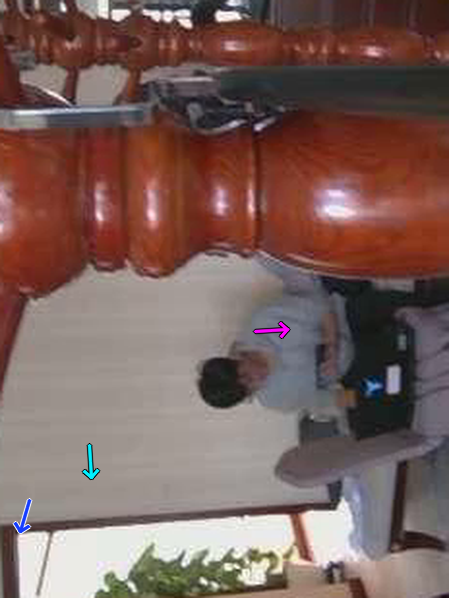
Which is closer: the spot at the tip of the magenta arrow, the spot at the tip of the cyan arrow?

the spot at the tip of the magenta arrow

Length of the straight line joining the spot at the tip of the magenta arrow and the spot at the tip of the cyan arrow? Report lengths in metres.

1.6 m

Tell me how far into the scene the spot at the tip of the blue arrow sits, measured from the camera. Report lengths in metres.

4.3 m

